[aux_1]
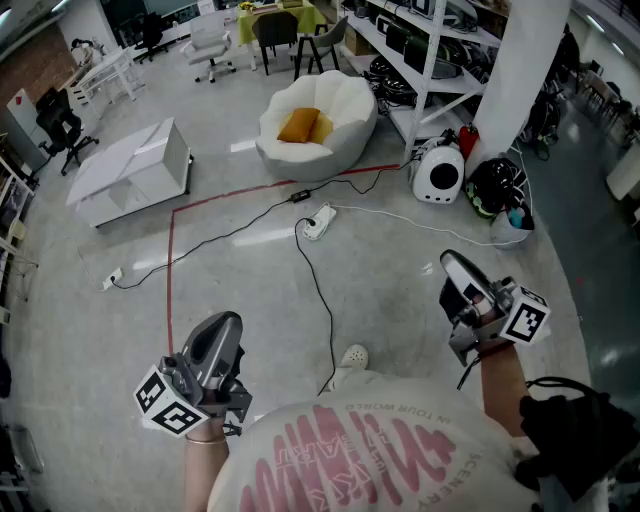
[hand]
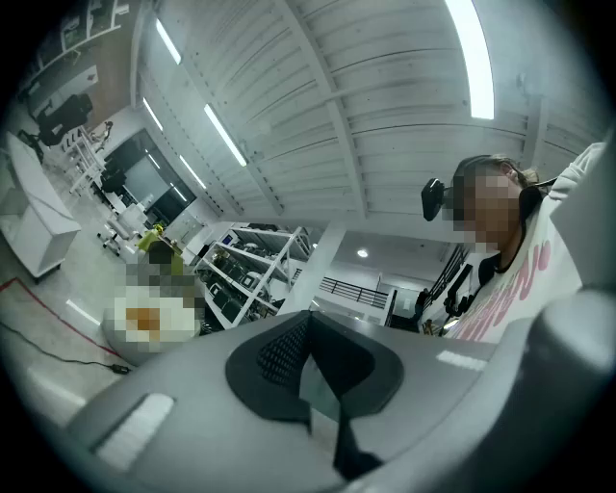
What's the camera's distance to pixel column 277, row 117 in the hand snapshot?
~165 cm
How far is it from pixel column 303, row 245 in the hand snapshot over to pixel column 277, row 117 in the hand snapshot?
~186 cm
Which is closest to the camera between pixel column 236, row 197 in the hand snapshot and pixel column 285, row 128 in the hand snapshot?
Pixel column 285, row 128 in the hand snapshot
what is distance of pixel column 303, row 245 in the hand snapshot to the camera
~202 cm
